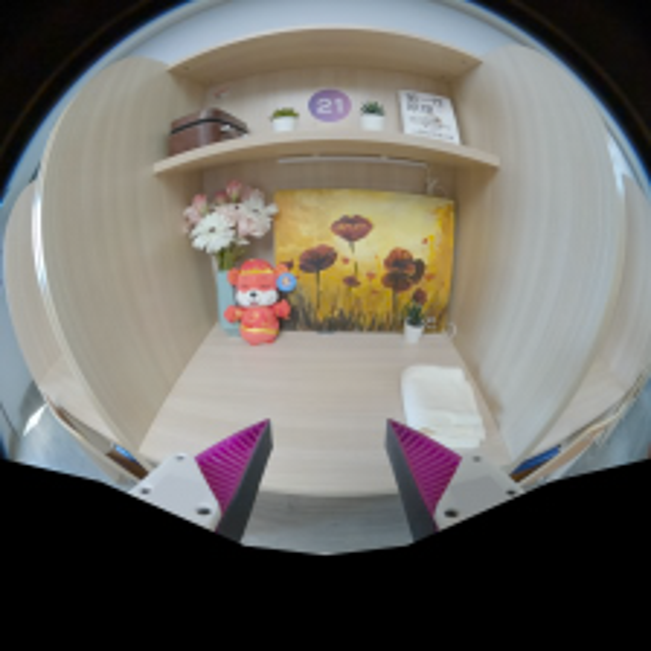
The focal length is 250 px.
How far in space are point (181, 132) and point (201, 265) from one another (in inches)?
16.37

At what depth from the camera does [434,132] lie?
1.468ft

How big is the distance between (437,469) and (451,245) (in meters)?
0.664

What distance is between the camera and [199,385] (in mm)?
545

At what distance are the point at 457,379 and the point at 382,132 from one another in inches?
20.17

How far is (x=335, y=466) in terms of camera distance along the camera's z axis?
37.8 cm

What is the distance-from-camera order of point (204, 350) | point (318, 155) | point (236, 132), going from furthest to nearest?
point (204, 350), point (318, 155), point (236, 132)

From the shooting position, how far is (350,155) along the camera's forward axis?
0.554m

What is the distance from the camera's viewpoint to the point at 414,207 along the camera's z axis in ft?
1.927

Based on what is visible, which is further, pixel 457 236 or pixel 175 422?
pixel 457 236

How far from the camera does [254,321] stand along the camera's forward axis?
645mm

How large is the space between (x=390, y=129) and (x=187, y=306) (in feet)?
2.405

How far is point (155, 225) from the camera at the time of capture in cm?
43.8

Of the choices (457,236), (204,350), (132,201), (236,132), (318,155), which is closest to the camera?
(132,201)

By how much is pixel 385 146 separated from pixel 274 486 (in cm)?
65.0

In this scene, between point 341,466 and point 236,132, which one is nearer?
point 341,466

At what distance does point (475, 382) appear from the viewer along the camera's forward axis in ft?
1.736

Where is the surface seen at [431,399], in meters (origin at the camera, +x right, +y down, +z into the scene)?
(0.195, 0.138, 0.428)

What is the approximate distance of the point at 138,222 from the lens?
37.6cm

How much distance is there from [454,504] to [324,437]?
1.301ft

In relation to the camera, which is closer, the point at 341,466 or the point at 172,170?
the point at 341,466

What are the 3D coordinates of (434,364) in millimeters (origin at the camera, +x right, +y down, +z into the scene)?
(273, 101, 595)

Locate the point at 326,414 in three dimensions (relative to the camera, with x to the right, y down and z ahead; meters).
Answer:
(0.002, 0.175, 0.478)
